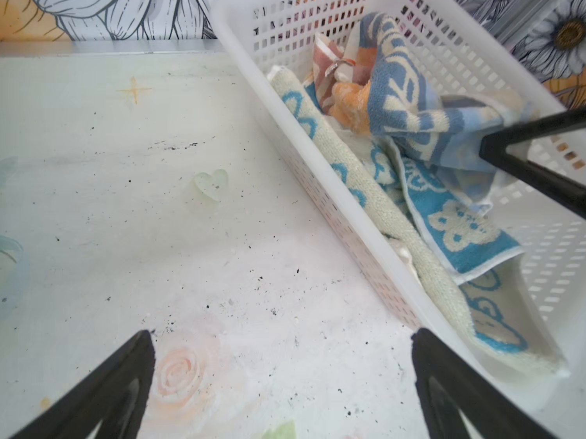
**Toward the white basket @ x=268, y=20, does the towel @ x=487, y=311 need to move up or down in the image?**
up

**Moving the white basket @ x=268, y=20 toward the towel @ x=487, y=311: is that a move to the left or to the right in this view?**
right

